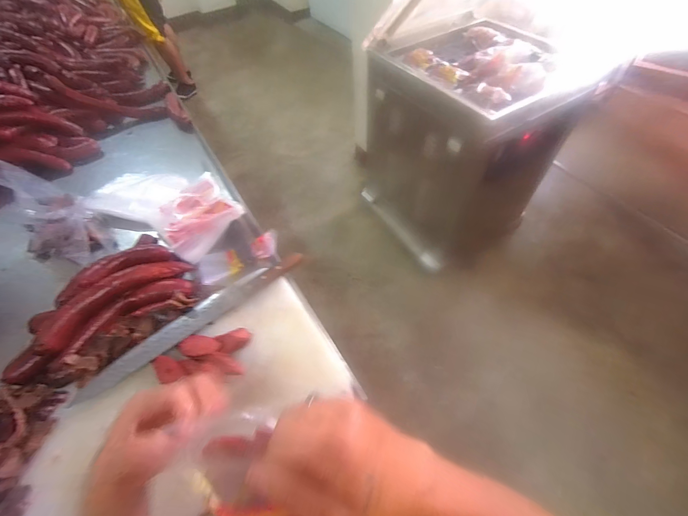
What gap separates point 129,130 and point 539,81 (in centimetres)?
131.9

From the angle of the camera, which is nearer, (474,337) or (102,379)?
(102,379)

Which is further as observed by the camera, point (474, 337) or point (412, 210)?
point (412, 210)

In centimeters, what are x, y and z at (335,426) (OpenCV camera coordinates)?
(-0.5, 10.3, 18.8)

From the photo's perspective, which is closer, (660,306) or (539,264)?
(539,264)

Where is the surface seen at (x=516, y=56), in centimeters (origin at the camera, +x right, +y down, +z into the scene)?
(65.1, -76.3, 117.0)

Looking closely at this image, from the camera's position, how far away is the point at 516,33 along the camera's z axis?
4.014ft

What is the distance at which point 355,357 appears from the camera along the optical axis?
1.30m

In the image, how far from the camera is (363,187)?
1.90m

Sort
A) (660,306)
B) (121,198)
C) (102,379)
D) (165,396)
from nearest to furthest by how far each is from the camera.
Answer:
1. (165,396)
2. (102,379)
3. (121,198)
4. (660,306)

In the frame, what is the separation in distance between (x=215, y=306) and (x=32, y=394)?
28.3 centimetres

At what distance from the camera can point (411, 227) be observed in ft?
5.12

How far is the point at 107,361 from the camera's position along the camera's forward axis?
491 mm

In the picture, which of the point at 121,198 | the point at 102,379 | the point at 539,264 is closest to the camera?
the point at 102,379

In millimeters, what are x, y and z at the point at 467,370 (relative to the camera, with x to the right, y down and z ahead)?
(489, 447, 1228)

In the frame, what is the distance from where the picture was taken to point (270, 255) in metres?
0.64

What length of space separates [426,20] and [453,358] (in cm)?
141.9

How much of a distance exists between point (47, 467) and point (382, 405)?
0.97 meters

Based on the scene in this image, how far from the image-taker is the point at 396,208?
5.343 feet

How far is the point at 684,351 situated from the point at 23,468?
2.22 metres

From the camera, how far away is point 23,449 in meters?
0.42

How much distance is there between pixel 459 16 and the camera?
1.32m

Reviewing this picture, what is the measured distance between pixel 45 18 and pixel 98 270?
1597 millimetres
